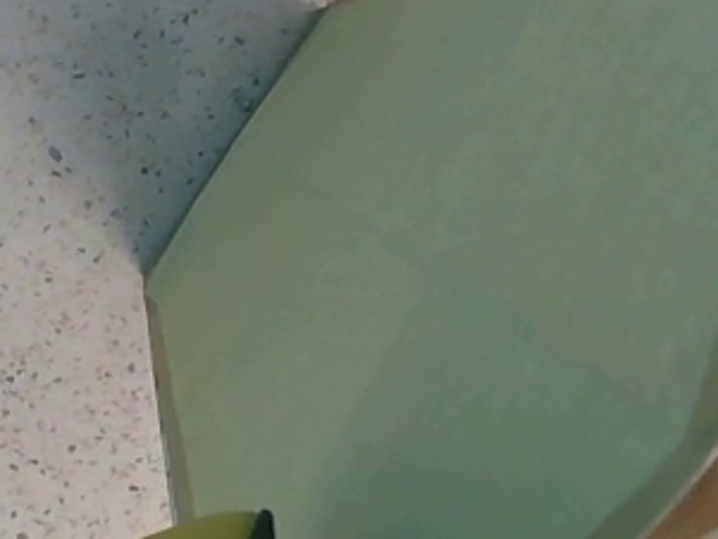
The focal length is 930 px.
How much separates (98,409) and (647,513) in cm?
28.2

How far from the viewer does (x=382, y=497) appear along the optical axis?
0.318 feet

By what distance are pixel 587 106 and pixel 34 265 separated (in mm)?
244

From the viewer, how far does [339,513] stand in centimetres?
10.3

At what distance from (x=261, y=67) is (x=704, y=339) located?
26.0cm

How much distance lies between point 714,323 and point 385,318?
5.8 cm

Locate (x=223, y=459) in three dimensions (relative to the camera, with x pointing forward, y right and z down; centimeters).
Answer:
(14.7, -2.1, 3.0)

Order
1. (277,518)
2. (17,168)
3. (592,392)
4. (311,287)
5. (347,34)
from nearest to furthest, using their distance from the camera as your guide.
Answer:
(592,392)
(277,518)
(311,287)
(347,34)
(17,168)

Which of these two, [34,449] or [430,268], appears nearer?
[430,268]

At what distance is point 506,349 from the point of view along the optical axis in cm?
9.2

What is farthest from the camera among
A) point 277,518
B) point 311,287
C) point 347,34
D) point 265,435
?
point 347,34

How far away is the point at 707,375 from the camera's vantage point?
0.224 ft

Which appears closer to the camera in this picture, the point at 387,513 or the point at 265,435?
the point at 387,513

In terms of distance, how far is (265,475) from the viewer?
0.128 meters

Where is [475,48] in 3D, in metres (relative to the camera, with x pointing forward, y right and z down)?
(0.153, 0.019, -0.037)

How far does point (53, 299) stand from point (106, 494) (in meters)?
0.073

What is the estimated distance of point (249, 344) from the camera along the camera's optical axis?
171mm

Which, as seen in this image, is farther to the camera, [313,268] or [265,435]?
[313,268]

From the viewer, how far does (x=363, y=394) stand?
115mm

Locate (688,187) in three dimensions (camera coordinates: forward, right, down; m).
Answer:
(0.081, 0.029, -0.007)

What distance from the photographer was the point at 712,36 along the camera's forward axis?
91 mm

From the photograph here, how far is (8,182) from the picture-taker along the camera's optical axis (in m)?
0.301

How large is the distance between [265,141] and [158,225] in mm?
67
